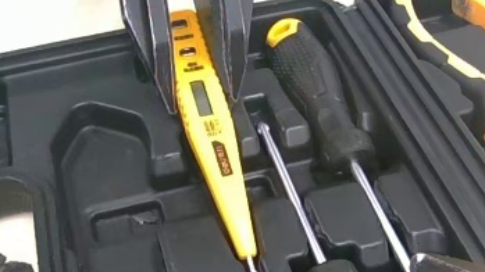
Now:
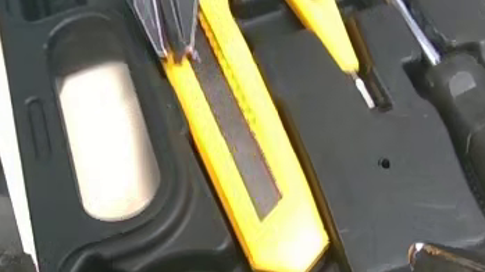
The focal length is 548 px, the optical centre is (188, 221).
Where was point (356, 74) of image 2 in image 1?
[252, 260]
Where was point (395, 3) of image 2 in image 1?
[292, 197]
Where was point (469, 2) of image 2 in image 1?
[356, 204]
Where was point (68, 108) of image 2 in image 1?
out of view
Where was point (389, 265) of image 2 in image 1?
out of view
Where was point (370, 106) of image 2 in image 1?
out of view
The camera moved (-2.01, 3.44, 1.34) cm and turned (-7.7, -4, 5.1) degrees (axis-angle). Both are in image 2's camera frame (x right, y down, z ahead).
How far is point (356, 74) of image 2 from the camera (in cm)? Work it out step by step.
Match in image 1: (252, 260)
Lens distortion: small
Without the rotation = (252, 260) rotated by (7.7, 4, -5.1) degrees = (291, 179)
Parallax in y = 179 − 74 = 105 px
Pixels from centre = 179 − 221 = -42 px
Depth = (focal length × move down − pixels from centre × move ahead) / parallax = (548 × 3.44 − (-42) × 1.34) / 105 = (1885.12 − (-56.28)) / 105 = 1941.4 / 105 = 18.5 cm
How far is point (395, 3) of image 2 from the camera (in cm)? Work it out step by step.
Match in image 1: (292, 197)
Lens distortion: small
Without the rotation = (292, 197) rotated by (7.7, 4, -5.1) degrees = (328, 110)
Parallax in y = 110 − 3 = 107 px
Pixels from centre = 110 − 221 = -111 px
Depth = (focal length × move down − pixels from centre × move ahead) / parallax = (548 × 3.44 − (-111) × 1.34) / 107 = (1885.12 − (-148.74)) / 107 = 2033.86 / 107 = 19.0 cm
